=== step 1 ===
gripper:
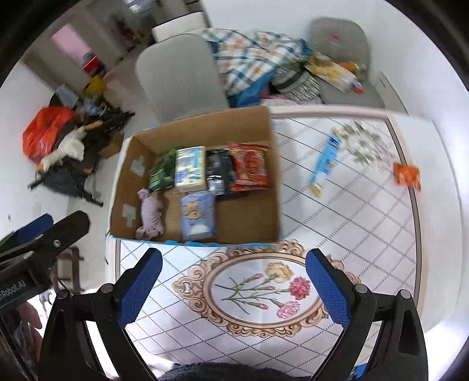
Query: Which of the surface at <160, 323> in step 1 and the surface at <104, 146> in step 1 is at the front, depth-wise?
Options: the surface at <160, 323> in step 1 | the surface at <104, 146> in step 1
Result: the surface at <160, 323> in step 1
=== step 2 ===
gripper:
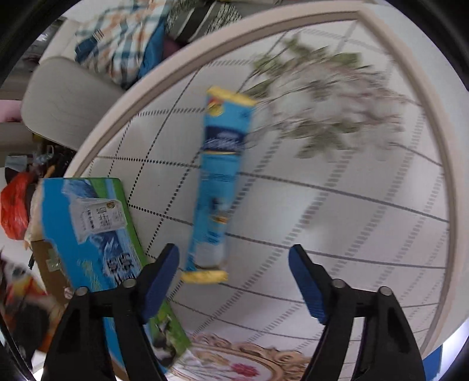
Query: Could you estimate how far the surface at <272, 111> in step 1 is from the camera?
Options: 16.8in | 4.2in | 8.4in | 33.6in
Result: 16.8in
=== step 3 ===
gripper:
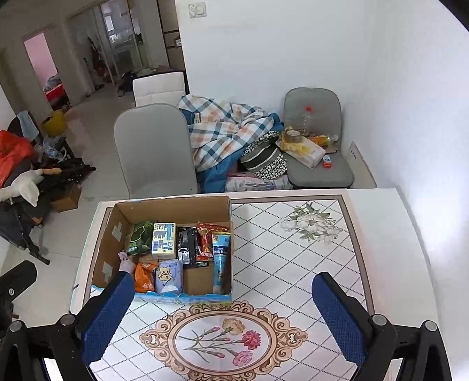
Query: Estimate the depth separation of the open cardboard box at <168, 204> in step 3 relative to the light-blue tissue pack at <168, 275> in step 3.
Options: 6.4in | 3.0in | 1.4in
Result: 3.0in
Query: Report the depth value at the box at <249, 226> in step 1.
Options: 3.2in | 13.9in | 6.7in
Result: 13.9in
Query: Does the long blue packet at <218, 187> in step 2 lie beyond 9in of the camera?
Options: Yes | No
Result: No
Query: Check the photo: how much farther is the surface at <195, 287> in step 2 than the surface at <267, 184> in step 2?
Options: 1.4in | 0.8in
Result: 1.4in
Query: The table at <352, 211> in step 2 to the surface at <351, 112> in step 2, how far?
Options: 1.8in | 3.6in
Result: 3.6in
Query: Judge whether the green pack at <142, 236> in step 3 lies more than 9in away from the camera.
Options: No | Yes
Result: Yes
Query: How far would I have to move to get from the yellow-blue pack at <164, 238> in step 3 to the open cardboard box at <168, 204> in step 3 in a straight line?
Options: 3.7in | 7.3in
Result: 3.7in
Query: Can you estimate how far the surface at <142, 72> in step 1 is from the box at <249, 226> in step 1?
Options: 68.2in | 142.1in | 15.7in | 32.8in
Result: 32.8in
